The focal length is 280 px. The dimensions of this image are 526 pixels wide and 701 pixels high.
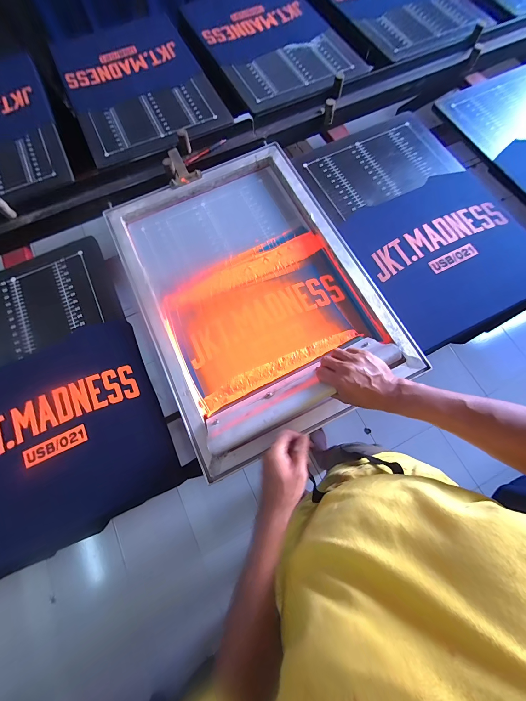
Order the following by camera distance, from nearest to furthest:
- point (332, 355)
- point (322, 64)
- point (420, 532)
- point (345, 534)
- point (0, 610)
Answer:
point (420, 532)
point (345, 534)
point (332, 355)
point (322, 64)
point (0, 610)

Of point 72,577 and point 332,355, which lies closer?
point 332,355

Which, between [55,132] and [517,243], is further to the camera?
[55,132]

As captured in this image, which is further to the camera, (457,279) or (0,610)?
(0,610)

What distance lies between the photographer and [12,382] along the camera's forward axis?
57.9 cm

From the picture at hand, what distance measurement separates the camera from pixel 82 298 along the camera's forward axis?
628 millimetres

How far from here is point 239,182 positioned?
0.709 meters

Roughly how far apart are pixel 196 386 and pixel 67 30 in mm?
1725

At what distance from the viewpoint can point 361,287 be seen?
590 mm

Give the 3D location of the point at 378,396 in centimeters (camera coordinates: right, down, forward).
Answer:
(17.3, 6.9, 42.2)

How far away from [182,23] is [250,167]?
695 millimetres

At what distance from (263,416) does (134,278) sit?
1.388 feet

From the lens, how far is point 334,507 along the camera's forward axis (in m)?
0.377

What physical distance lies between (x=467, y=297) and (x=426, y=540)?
0.706 m

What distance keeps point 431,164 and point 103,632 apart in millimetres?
1962

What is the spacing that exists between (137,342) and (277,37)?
1041mm

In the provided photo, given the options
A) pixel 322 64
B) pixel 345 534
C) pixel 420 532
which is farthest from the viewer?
pixel 322 64

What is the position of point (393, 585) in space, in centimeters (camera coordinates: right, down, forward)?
(10.9, 19.6, 23.5)

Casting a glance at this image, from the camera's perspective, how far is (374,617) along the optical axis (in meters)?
0.220

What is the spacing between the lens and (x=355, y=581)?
10.25 inches

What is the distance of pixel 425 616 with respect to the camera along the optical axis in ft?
0.662

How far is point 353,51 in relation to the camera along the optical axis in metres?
0.856

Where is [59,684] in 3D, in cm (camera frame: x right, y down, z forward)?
(-76.0, 124.7, 104.8)
